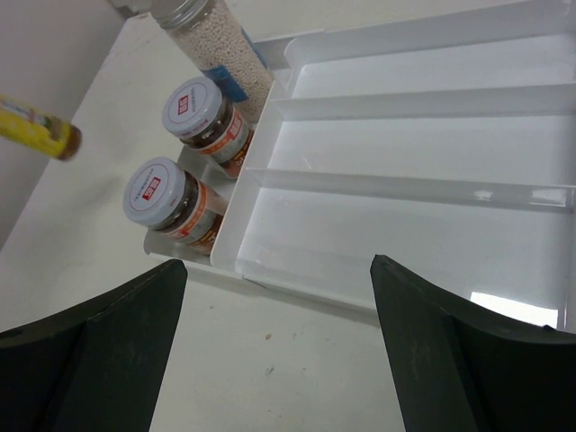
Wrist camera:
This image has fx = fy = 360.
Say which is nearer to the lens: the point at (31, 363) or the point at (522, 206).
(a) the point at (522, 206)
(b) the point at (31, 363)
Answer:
b
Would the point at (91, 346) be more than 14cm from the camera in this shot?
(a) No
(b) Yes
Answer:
a
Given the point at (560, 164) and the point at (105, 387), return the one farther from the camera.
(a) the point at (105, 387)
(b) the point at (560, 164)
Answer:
b
